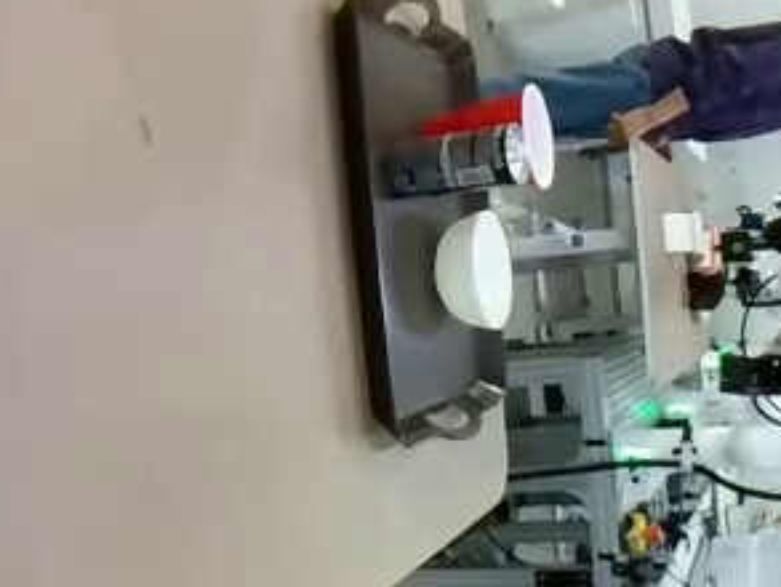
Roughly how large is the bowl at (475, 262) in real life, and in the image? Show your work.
True span ≈ 10.7 cm
Edge pixels: (474, 212), (474, 326)
Span in pixels = 326 - 212 = 114 px
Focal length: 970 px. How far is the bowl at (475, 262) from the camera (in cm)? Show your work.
Distance from the camera = focal length · true span / span in pixels = 970 · 10.7 / 114 = 91.0 cm
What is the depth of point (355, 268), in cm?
78.0
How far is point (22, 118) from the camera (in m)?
0.43
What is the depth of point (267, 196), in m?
0.65
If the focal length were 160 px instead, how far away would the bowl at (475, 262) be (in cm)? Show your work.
Distance from the camera = focal length · true span / span in pixels = 160 · 10.7 / 114 = 15.0 cm
